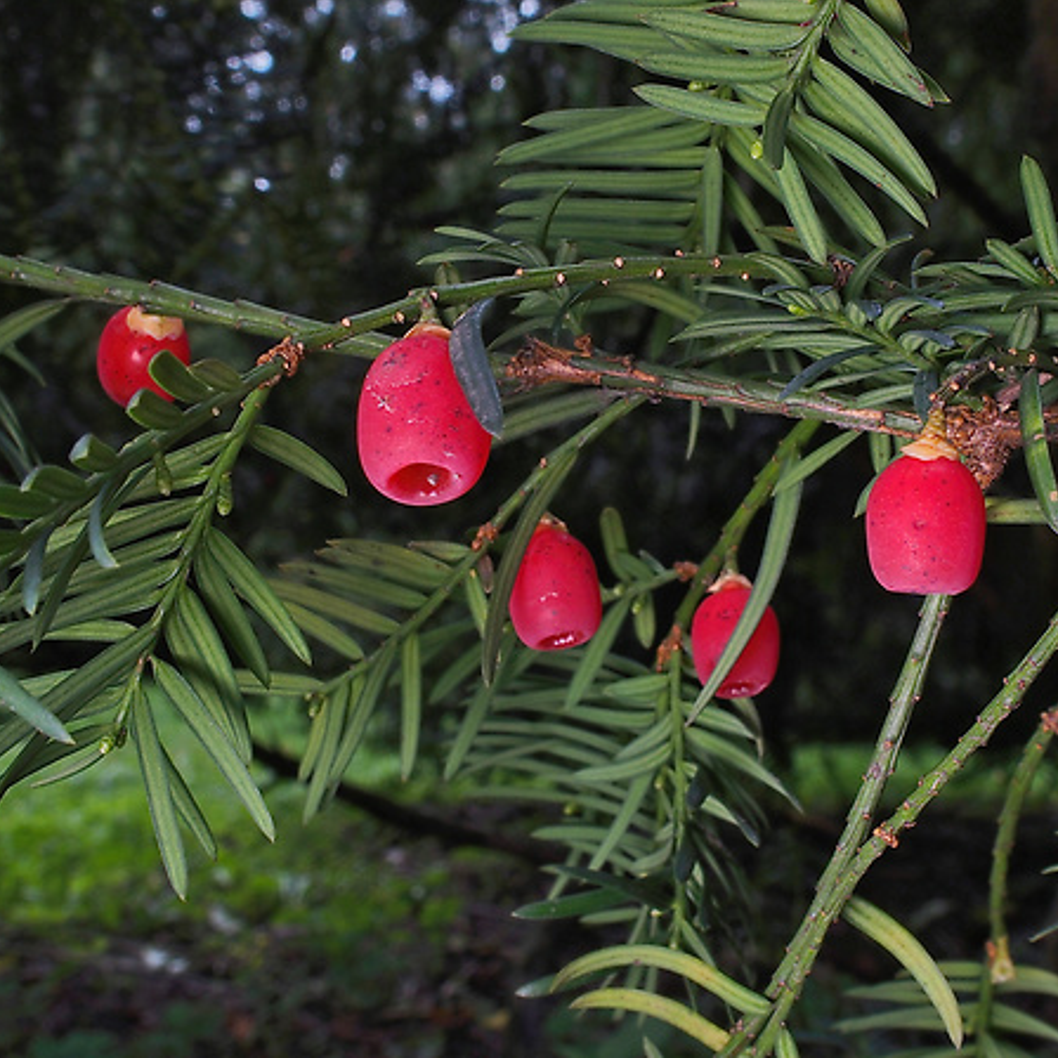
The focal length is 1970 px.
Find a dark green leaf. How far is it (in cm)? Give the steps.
Position in the image: (159, 792)
Edges: (138, 693), (183, 896)
Apparent span = sqrt((183 - 138)**2 + (896 - 693)**2) = 208 px
Physical span ~ 1.5 cm
Depth = focal length * physical span / apparent span = 1970 * 1.5 / 208 = 14.2 cm
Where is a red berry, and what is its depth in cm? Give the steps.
Position in the image: (419, 423)
Edges: (407, 334), (430, 504)
Apparent span = sqrt((430 - 407)**2 + (504 - 334)**2) = 172 px
Physical span ~ 1.2 cm
Depth = focal length * physical span / apparent span = 1970 * 1.2 / 172 = 13.7 cm
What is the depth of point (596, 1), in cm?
15.4
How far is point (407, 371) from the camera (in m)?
0.135
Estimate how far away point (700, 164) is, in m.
0.172
